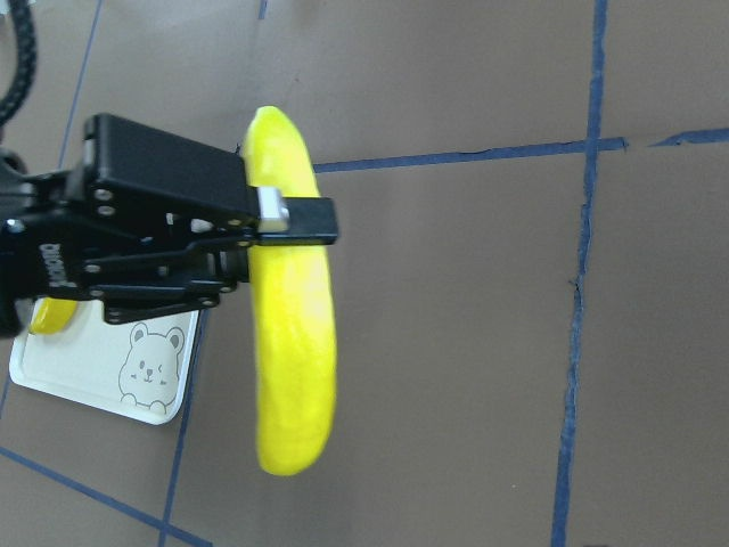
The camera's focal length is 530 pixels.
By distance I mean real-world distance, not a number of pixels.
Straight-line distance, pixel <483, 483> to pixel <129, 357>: 462 mm.
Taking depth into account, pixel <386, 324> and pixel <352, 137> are 200 mm apart.
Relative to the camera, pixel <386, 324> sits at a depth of 478 mm.
